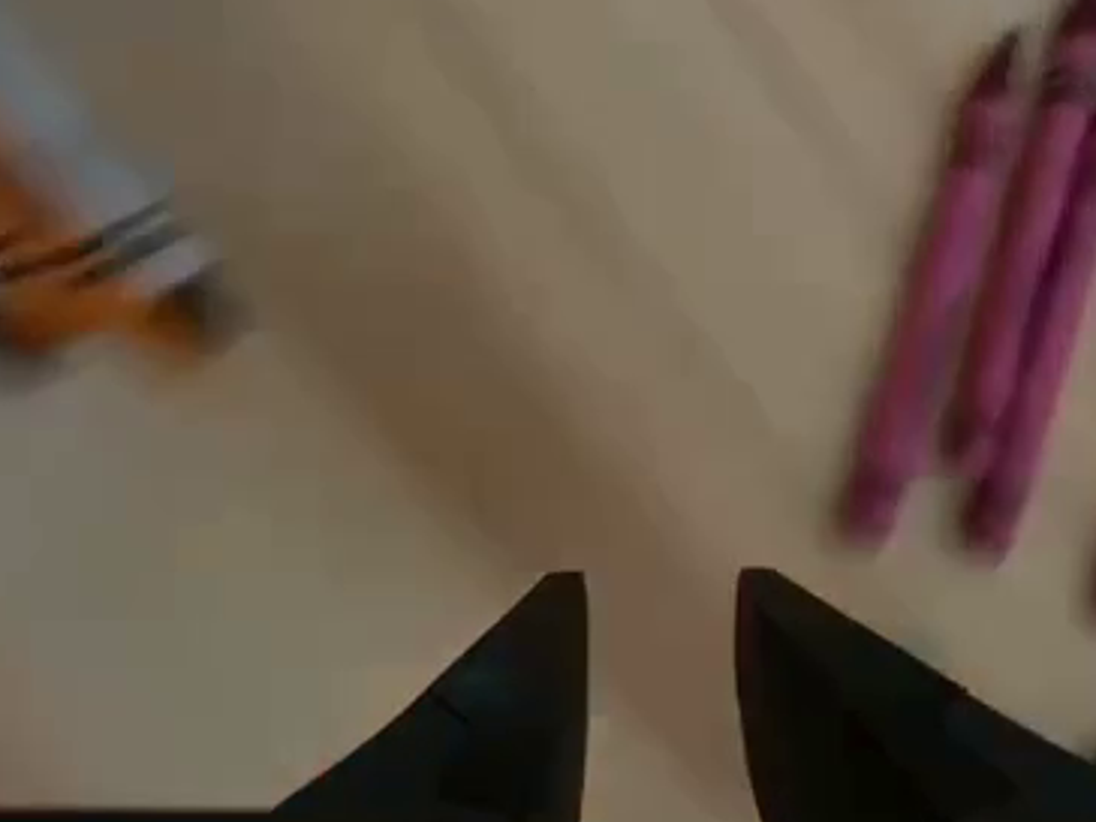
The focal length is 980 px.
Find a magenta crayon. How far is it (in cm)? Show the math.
Position in the image: (892, 450)
Endpoints: (863, 538), (1014, 33)
Span in pixels = sqrt((1014 - 863)**2 + (538 - 33)**2) = 527 px
True span ~ 9.3 cm
Distance from the camera = focal length * true span / span in pixels = 980 * 9.3 / 527 = 17.3 cm
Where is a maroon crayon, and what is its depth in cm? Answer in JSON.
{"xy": [998, 501], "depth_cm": 17.6}
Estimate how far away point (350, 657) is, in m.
0.16
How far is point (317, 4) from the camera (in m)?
0.15
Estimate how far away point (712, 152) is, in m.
0.16
